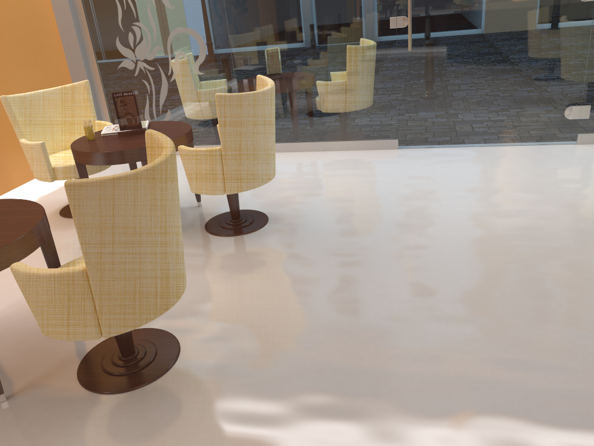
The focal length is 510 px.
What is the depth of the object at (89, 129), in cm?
377.2
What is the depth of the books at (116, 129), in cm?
400.2
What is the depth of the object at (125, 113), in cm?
375.2
